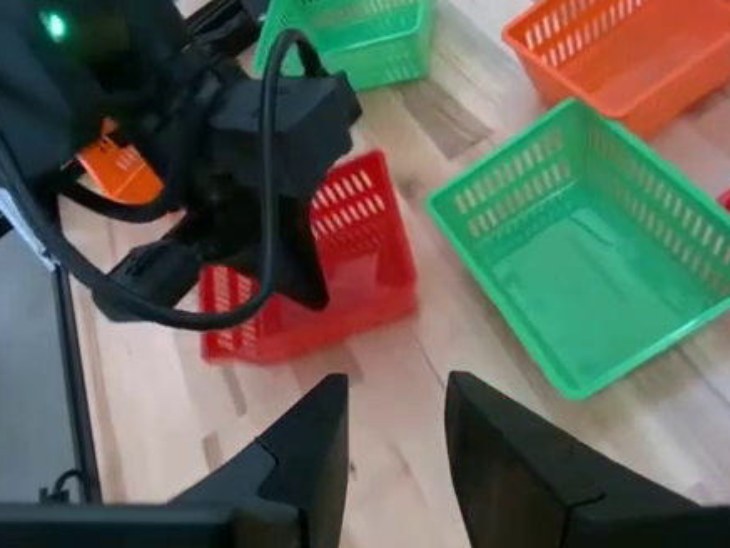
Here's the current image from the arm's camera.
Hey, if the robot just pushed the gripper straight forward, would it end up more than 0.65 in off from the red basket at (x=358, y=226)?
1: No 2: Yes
2

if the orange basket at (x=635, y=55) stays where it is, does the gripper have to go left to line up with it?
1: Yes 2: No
2

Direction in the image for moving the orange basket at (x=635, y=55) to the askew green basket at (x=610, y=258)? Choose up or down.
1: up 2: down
2

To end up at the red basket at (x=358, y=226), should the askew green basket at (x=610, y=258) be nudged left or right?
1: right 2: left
2

